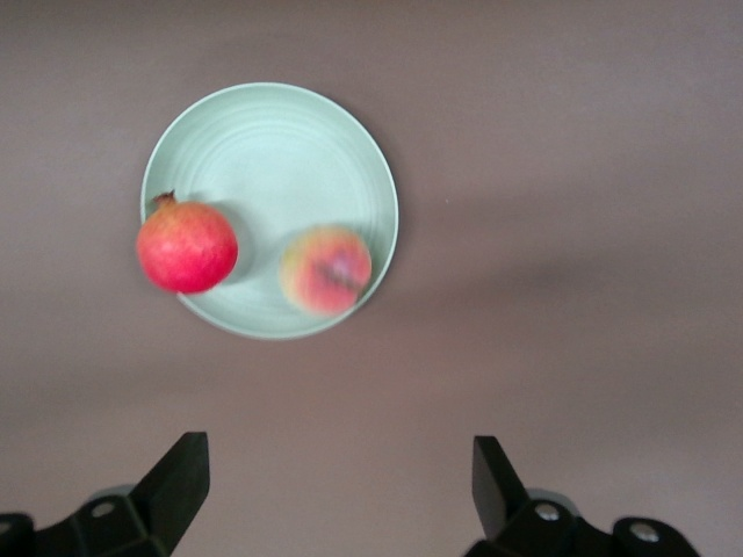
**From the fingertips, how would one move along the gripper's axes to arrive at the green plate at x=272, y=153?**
3.2 inches to the left / 5.7 inches up / 10.4 inches forward.

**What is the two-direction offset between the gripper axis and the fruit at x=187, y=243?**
5.4 inches to the left / 2.6 inches up.

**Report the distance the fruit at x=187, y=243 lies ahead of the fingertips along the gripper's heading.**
8.1 inches.

